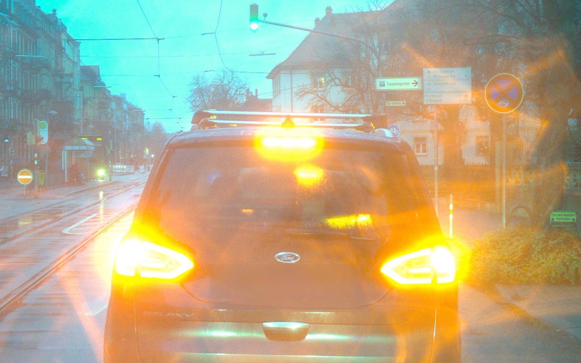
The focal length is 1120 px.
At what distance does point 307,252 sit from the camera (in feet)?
17.0

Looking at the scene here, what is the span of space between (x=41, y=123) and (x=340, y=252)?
141 ft

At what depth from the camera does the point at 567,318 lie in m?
11.9

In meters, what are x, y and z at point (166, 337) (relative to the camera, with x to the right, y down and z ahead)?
(-0.57, 0.71, 5.14)

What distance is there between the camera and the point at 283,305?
5.19 m

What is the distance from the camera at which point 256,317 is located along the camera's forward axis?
5.14m

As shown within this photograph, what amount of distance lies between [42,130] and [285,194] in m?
43.7

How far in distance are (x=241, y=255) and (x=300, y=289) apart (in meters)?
0.32

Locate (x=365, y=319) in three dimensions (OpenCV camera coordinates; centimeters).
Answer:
(34, 63, 513)

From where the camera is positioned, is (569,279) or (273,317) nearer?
(273,317)

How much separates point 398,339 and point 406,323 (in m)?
0.08

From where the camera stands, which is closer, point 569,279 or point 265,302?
point 265,302

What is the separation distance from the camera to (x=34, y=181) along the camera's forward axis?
4672 cm

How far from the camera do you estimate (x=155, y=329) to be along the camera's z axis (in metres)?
5.25

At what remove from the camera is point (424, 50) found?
54124 mm

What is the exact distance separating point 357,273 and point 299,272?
0.87 feet

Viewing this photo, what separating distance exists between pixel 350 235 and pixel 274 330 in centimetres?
55

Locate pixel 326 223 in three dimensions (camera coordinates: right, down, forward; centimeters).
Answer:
(17, 19, 522)

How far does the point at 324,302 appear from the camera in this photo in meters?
5.13

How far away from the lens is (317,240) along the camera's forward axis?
5197 millimetres
